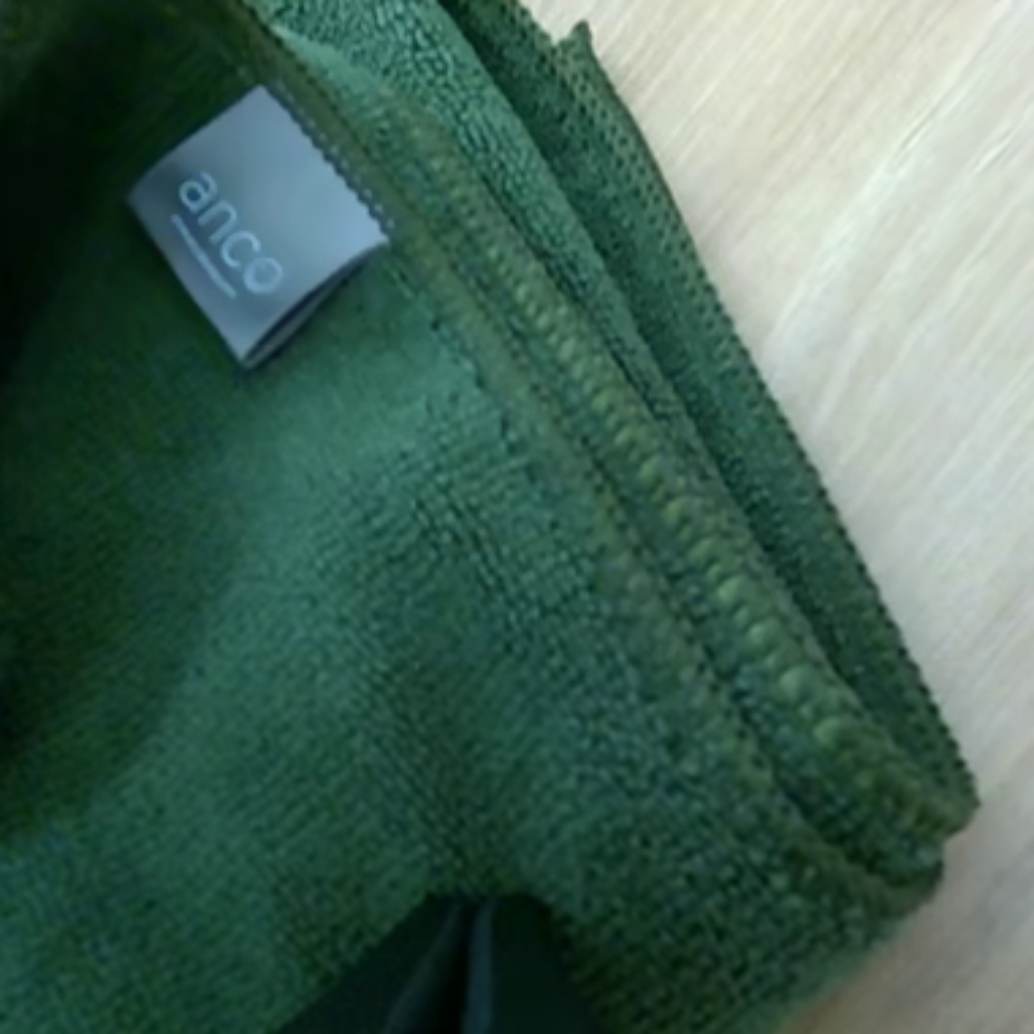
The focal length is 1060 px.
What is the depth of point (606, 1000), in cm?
10.6
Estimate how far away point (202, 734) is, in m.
0.13
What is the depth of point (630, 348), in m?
0.13
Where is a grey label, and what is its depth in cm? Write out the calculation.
Location: (256, 226)
Edges: (181, 284), (330, 162)
Size in pixels = sqrt((330 - 181)^2 + (284 - 162)^2) = 193 px
Actual size ≈ 2.5 cm
Depth = focal length * actual size / size in pixels = 1060 * 2.5 / 193 = 13.7 cm
